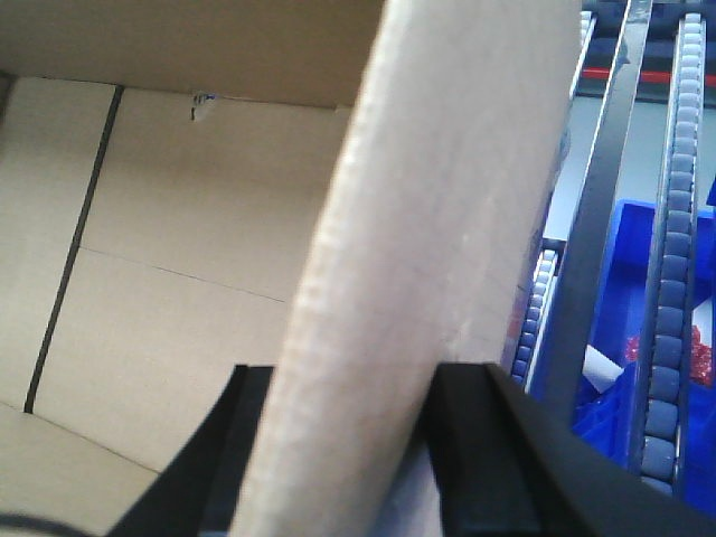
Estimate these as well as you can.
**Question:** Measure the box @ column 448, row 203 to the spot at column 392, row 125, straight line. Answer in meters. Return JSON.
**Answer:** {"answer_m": 0.026}

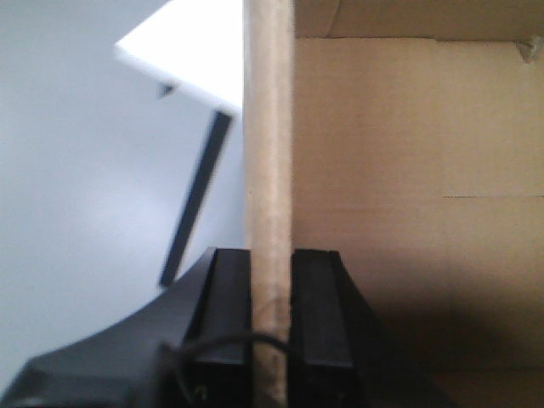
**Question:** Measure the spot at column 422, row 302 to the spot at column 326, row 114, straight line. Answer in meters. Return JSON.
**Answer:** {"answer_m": 0.153}

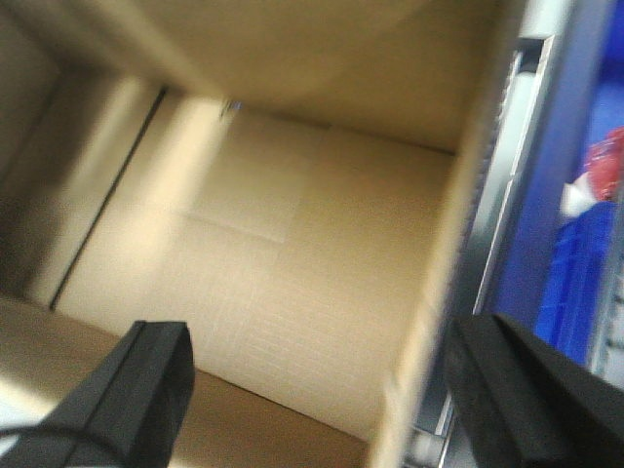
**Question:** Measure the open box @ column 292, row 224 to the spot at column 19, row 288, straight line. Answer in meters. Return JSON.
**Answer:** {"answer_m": 0.267}

